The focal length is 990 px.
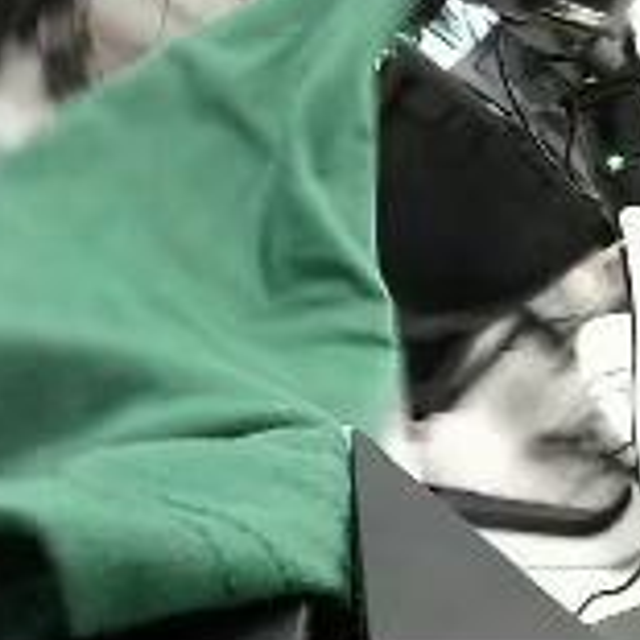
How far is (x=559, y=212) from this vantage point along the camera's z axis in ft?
5.545

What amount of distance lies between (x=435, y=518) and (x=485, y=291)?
1.602 m

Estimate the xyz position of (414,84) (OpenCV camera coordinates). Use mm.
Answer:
(164, -407, 1708)

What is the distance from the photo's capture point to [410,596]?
0.115 metres

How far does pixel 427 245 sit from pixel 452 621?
1.615 m

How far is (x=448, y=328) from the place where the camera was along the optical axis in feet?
5.714

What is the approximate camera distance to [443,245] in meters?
1.706

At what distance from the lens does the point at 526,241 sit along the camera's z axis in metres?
1.699

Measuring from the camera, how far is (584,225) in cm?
168.9

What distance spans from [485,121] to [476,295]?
11.72 inches

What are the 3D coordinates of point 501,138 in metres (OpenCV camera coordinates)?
(0.310, -0.310, 1.687)

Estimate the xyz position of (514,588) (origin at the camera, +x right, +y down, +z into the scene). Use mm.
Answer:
(23, 32, 116)

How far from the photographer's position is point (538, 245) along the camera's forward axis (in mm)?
1700

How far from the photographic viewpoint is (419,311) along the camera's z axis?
1.723m

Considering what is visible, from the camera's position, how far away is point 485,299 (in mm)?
1711
